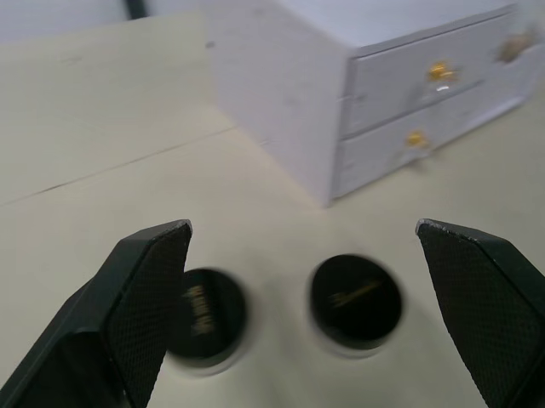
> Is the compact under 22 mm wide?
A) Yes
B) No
B
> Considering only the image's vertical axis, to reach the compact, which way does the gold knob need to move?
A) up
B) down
B
